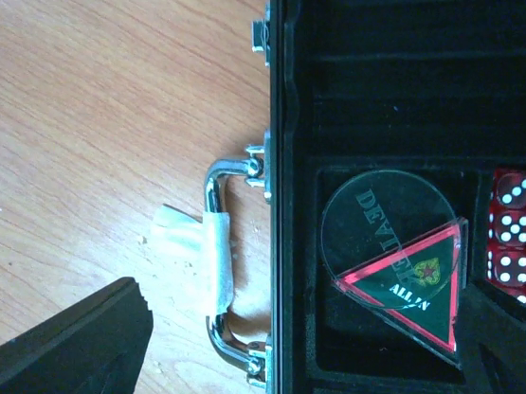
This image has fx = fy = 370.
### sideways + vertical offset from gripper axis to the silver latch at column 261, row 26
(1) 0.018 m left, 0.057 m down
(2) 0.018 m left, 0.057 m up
(2) 0.018 m left, 0.057 m up

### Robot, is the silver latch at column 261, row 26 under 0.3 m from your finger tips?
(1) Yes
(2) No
(1) Yes

